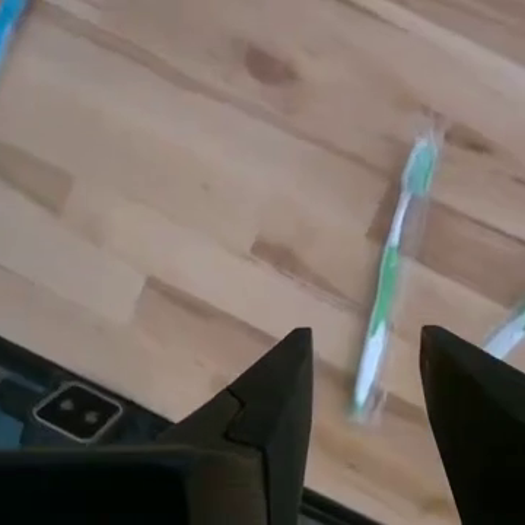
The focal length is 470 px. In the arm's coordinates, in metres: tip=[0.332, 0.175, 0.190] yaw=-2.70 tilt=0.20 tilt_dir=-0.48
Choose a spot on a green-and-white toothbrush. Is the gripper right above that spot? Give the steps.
Green-and-white toothbrush: pixel (425, 153)
Going straight down, the gripper lands at: (383, 229)
Error right in the image: about 0.024 m
Error up in the image: about 0.047 m
Image right, in the arm's axes = (cos(yaw), sin(yaw)) = (cos(-2.70), sin(-2.70)) = (-0.904, -0.427)
Image up, in the arm's axes = (-sin(yaw), cos(yaw)) = (0.427, -0.904)
Move = error right * image right + error up * image up = 0.024 * (-0.904, -0.427) + 0.047 * (0.427, -0.904) = (-0.002, -0.053) m
Target = tip + move = (0.332, 0.175) + (-0.002, -0.053) = (0.330, 0.122) m
Distance to move = sqrt((-0.002)^2 + (-0.053)^2) = 0.053 m
Lined up (within 0.02 m)? 0.053 >= 0.02, so no
